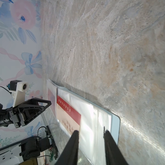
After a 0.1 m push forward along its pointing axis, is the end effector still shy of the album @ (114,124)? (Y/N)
N

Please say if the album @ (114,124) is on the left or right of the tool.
The album @ (114,124)? right.

